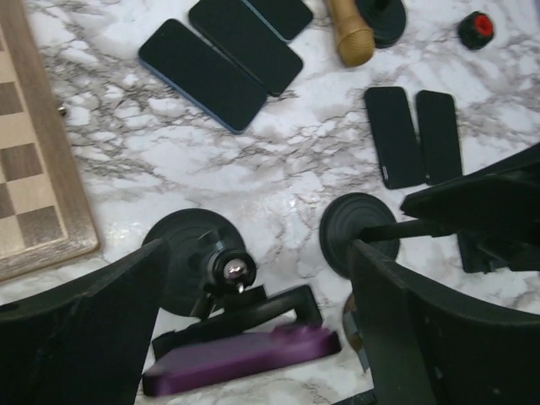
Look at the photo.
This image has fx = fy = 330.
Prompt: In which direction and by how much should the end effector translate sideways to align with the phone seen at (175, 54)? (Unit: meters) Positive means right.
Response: -0.105

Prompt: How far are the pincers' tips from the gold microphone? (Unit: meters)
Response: 0.381

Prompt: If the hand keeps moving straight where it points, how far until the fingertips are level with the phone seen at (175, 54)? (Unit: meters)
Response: 0.294

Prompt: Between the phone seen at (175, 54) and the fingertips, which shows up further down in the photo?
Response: the fingertips

